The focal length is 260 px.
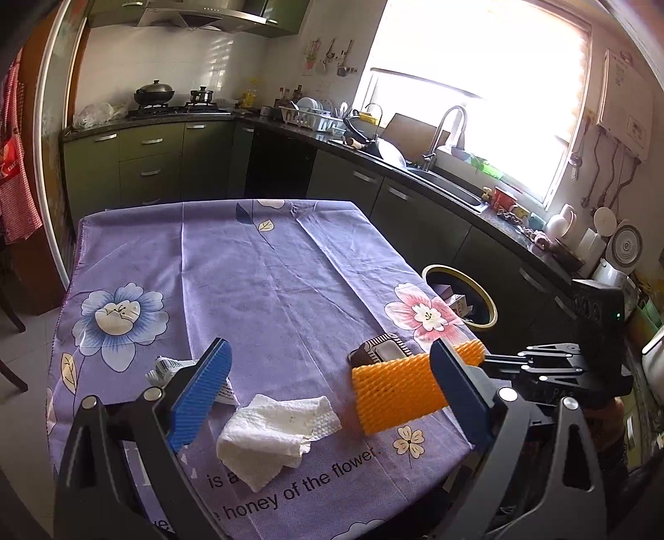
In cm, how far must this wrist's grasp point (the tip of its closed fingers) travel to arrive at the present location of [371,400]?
10.7

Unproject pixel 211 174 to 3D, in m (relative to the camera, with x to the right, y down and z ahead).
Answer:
(-0.873, -0.722, 1.637)

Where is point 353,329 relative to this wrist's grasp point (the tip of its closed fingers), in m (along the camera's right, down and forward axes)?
(0.031, 0.040, 0.200)

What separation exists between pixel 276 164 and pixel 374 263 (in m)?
1.157

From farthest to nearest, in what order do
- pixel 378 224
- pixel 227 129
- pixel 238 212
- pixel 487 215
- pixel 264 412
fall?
1. pixel 227 129
2. pixel 378 224
3. pixel 487 215
4. pixel 238 212
5. pixel 264 412

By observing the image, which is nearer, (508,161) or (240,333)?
(240,333)

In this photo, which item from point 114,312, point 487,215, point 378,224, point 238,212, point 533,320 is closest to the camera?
point 114,312

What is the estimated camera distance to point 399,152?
3.928 feet

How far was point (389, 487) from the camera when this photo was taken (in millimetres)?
173

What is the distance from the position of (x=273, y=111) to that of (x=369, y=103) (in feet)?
2.485

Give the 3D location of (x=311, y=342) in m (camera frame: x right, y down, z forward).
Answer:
(-0.022, 0.083, 0.296)

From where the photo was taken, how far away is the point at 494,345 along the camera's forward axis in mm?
843

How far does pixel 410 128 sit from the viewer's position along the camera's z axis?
4.292 ft

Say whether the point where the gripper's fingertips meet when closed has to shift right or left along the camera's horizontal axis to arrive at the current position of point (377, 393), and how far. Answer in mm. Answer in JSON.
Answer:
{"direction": "right", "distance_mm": 41}

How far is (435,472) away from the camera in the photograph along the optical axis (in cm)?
18.7

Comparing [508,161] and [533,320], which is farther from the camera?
[508,161]

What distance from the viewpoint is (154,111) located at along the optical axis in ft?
3.918

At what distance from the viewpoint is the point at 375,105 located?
1.446 m

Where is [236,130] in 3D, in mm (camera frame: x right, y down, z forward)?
(-669, -1019, 1541)

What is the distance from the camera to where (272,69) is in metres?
1.733

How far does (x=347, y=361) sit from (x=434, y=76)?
5.621 ft

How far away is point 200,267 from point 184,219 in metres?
0.149

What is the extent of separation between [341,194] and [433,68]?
1.101 m

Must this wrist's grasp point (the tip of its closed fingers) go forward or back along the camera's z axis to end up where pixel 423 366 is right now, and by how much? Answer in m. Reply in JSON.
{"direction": "forward", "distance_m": 0.072}

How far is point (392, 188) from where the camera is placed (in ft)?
3.089

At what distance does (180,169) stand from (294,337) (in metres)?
1.696
